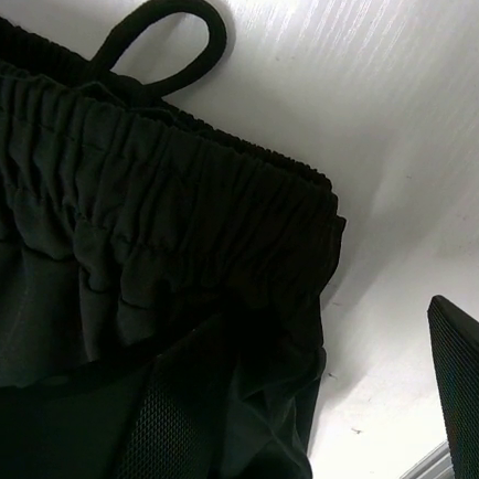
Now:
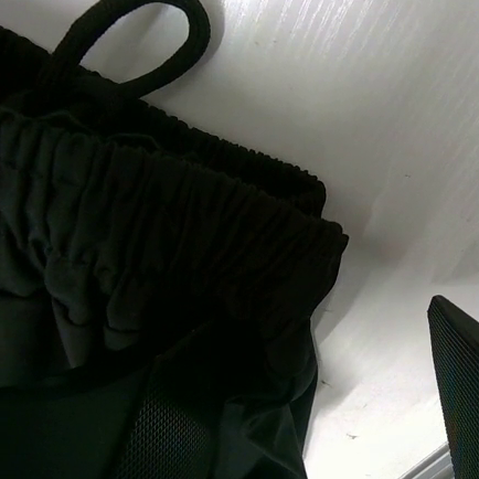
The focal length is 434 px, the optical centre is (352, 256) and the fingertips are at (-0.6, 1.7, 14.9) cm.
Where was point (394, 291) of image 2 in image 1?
[398, 287]
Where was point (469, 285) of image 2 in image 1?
[467, 281]
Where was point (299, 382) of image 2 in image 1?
[306, 372]
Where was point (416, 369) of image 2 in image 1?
[419, 363]
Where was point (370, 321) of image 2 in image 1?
[376, 315]
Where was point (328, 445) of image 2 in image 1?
[333, 440]
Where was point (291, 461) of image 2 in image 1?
[296, 454]
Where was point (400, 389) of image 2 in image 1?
[403, 383]
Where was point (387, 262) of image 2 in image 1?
[391, 258]
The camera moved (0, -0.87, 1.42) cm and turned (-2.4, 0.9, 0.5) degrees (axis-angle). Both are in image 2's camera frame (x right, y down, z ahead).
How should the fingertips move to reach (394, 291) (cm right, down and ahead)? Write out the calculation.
In image 1: (398, 287)
Lens distortion: small
Without the rotation = (398, 287) rotated by (2.4, -0.9, -0.5) degrees = (391, 268)
Parallax in y = 268 − 291 = -23 px
Pixels from centre = 268 − 256 = 12 px
Depth = (focal length × move down − pixels from centre × move ahead) / parallax = (434 × (-0.87) − 12 × 1.42) / (-23) = (-377.58 − 17.04) / (-23) = -394.62 / (-23) = 17.2 cm
Right of the camera = (x − centre x) × depth / focal length = (394 − 352) × 17.2 / 434 = 1.7 cm
Down from the camera = (y − centre y) × depth / focal length = (291 − 256) × 17.2 / 434 = 1.4 cm
From the fingertips = (right, down, depth) − fingertips = (1.7, 1.4, 17.2) − (-0.6, 1.7, 14.9) = (2.3, -0.3, 2.3) cm
If I closed now, would that point be between the fingertips? no
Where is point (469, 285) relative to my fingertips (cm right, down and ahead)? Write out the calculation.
In image 1: (467, 281)
Lens distortion: small
Without the rotation = (467, 281) rotated by (2.4, -0.9, -0.5) degrees = (460, 262)
Parallax in y = 262 − 285 = -23 px
Pixels from centre = 262 − 256 = 6 px
Depth = (focal length × move down − pixels from centre × move ahead) / parallax = (434 × (-0.87) − 6 × 1.42) / (-23) = (-377.58 − 8.52) / (-23) = -386.1 / (-23) = 16.8 cm
Right of the camera = (x − centre x) × depth / focal length = (469 − 352) × 16.8 / 434 = 4.5 cm
Down from the camera = (y − centre y) × depth / focal length = (285 − 256) × 16.8 / 434 = 1.1 cm
From the fingertips = (right, down, depth) − fingertips = (4.5, 1.1, 16.8) − (-0.6, 1.7, 14.9) = (5.1, -0.6, 1.9) cm
If I closed now, would that point be between the fingertips? no
